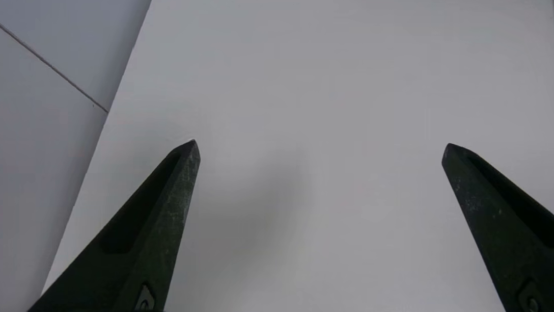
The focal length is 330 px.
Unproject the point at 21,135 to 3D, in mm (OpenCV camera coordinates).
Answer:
(-178, -14, 237)

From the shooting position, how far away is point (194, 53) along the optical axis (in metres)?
0.331

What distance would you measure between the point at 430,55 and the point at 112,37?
0.300m

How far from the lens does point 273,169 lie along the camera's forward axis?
0.277m

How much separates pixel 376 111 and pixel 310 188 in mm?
91

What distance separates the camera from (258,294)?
0.794 feet

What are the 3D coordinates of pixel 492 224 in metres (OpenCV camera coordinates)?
(0.061, 0.019, 0.089)

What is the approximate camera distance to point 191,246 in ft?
0.856

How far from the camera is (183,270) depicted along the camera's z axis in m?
0.255

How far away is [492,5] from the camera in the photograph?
314 millimetres

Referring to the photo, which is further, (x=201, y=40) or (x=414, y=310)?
(x=201, y=40)

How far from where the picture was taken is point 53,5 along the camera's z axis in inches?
9.93

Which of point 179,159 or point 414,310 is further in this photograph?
point 414,310

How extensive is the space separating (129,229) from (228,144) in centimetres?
21.0

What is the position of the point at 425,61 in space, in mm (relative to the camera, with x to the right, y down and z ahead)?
(139, -87, 299)

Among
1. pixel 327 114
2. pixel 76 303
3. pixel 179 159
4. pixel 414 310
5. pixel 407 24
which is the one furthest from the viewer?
pixel 407 24

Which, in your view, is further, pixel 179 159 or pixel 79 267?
pixel 179 159

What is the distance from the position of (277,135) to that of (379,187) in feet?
0.317

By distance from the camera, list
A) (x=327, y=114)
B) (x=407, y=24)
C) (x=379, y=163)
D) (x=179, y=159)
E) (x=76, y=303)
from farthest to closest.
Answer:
(x=407, y=24), (x=327, y=114), (x=379, y=163), (x=179, y=159), (x=76, y=303)

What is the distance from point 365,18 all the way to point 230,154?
0.191 m

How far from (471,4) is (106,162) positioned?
1.238 feet

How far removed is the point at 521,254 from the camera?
3.03 inches

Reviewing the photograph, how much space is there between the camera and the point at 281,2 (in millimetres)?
343
